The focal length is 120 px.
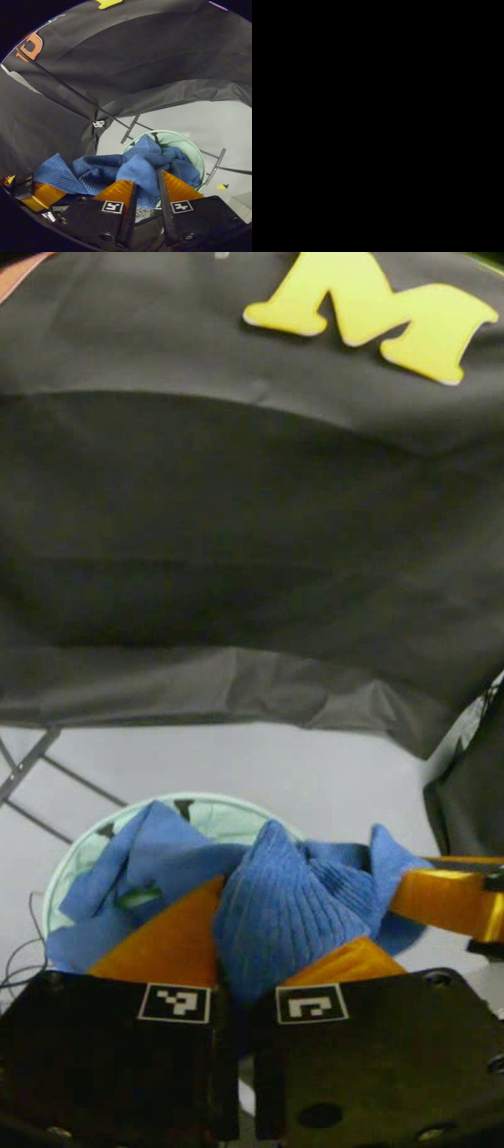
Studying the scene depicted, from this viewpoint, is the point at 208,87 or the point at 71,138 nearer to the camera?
the point at 208,87

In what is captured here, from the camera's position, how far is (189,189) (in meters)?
0.084

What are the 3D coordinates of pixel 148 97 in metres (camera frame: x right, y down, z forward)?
(0.183, -0.279, 0.919)

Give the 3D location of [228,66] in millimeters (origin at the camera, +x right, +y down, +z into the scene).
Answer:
(681, -502, 422)

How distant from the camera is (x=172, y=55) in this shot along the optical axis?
19.14 inches

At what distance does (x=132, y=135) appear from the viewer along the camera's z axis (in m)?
1.101

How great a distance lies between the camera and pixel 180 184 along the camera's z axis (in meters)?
0.099

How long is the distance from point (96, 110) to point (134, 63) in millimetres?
584

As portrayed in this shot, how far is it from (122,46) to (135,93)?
0.491 metres

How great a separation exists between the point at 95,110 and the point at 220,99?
45.13 inches

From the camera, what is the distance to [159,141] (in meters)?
0.428

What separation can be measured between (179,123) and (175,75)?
46.8 cm

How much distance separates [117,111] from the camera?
3.398 ft

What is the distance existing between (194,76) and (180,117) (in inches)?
17.12

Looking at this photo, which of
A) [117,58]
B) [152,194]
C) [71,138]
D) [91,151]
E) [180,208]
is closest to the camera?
[180,208]

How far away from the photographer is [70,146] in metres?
1.019

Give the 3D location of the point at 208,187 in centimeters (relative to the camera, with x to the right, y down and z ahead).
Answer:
(57.7, 51.9, 53.3)

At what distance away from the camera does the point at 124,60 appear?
54.2 cm

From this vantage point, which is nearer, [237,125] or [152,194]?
[152,194]

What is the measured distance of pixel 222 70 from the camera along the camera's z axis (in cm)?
49.3

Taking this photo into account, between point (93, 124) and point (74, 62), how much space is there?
0.691 m

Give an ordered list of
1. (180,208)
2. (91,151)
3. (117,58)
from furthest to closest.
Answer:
(91,151) → (117,58) → (180,208)

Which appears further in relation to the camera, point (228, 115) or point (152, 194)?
point (228, 115)
